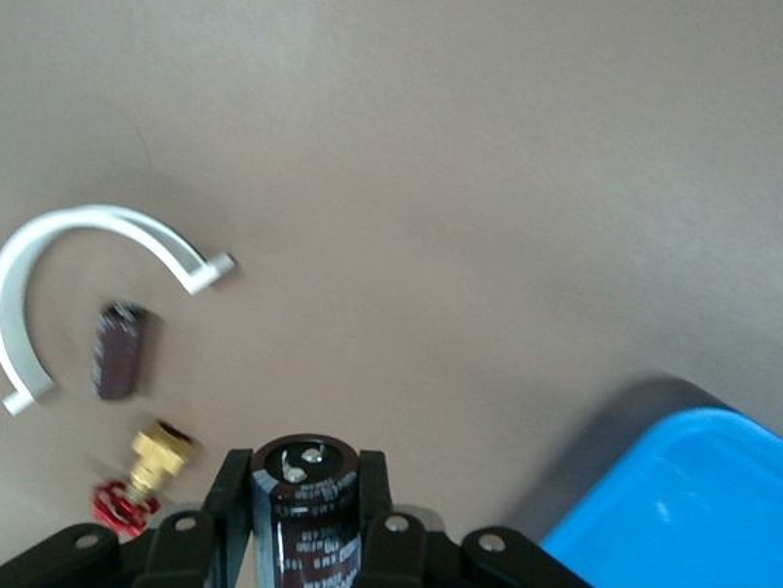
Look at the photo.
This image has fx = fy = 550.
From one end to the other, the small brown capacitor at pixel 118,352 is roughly 7cm.
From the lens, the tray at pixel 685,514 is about 35cm away.
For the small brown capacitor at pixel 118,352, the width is 3cm.
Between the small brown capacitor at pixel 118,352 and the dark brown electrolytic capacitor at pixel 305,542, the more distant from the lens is the small brown capacitor.
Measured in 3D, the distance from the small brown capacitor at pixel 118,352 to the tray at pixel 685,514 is 38cm.
